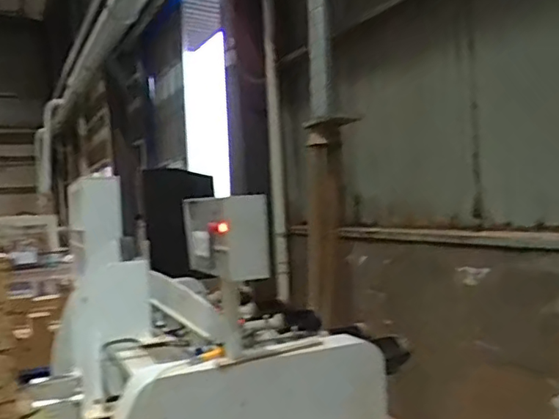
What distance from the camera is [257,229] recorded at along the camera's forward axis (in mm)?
1669

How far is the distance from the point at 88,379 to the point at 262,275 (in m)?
1.417

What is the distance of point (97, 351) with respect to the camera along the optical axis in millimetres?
2598

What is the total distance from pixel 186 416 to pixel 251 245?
0.614 m

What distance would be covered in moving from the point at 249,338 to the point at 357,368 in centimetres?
63.5

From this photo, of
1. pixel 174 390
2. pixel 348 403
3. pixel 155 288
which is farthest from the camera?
pixel 155 288

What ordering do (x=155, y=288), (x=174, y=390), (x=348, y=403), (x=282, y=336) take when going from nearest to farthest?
(x=174, y=390) → (x=348, y=403) → (x=282, y=336) → (x=155, y=288)

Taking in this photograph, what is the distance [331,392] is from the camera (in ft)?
6.293

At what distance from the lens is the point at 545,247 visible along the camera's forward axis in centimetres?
260.8

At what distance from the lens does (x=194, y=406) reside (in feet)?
5.924

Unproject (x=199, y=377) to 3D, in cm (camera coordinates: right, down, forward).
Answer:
(-25.3, 53.5, 178.5)

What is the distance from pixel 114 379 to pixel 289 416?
3.366 feet

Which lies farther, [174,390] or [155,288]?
[155,288]

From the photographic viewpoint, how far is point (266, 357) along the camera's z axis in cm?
180.7

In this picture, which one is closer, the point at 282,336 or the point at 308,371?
the point at 308,371

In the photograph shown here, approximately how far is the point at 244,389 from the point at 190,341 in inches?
28.07

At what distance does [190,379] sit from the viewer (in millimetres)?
1780

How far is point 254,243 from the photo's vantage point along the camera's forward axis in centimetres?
167.6

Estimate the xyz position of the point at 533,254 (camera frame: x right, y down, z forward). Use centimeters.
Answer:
(120.9, 21.5, 267.2)

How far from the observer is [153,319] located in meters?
2.812

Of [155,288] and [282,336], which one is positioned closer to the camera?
[282,336]

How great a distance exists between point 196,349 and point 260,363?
0.717 metres

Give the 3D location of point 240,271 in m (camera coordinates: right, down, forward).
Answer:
(-0.118, 0.187, 1.692)
